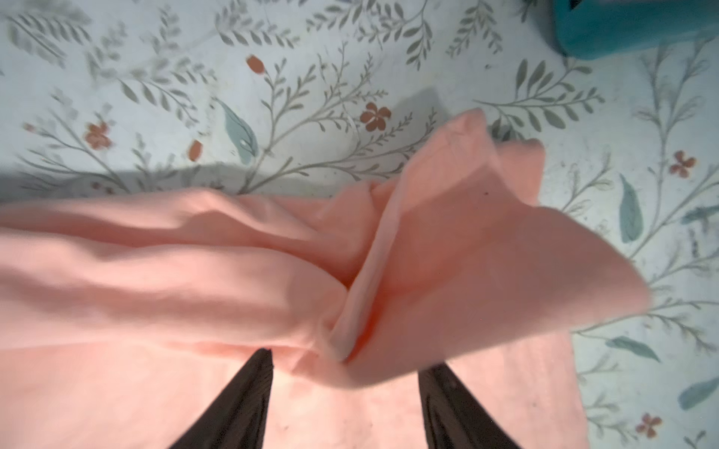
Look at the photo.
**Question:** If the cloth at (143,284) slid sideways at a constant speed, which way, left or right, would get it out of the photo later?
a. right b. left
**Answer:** a.

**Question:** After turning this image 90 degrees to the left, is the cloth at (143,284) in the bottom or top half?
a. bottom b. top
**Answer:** a.

